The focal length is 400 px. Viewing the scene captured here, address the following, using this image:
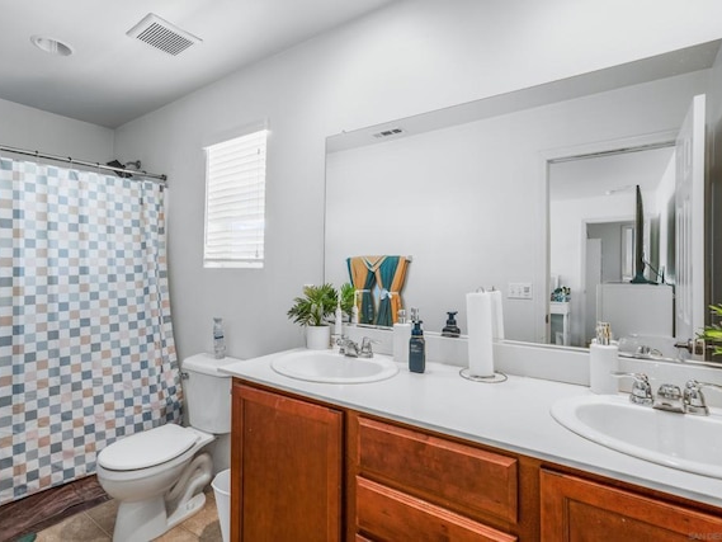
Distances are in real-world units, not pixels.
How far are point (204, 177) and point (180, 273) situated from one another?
66 cm

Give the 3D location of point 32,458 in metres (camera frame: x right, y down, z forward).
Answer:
(-1.76, 1.01, 2.07)

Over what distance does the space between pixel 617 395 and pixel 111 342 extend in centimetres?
255

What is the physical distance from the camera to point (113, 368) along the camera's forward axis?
236 cm

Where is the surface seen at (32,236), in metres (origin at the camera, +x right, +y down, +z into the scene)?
(-1.79, -0.19, 2.11)

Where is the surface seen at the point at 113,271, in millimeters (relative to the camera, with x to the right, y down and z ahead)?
(-1524, 0, 2390)

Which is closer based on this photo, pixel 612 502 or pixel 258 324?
pixel 612 502

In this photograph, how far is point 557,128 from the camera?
4.52ft

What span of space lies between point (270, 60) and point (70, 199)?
1.41 meters

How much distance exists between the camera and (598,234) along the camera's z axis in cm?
131

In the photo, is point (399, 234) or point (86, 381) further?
point (86, 381)

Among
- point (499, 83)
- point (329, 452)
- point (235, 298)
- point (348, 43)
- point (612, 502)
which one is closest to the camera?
point (612, 502)

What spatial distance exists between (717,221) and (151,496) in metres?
2.35

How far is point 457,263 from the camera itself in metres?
1.53

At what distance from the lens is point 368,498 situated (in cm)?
108

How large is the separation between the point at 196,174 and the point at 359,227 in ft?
4.38

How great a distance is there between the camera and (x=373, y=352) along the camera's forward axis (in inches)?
68.0

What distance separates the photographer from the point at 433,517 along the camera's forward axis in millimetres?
958

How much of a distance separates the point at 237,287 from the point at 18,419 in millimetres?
1323

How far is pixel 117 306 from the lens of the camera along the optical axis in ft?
7.86

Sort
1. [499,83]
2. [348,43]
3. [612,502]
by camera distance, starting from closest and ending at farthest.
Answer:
[612,502], [499,83], [348,43]

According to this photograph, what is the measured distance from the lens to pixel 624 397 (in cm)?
112

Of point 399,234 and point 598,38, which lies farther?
point 399,234
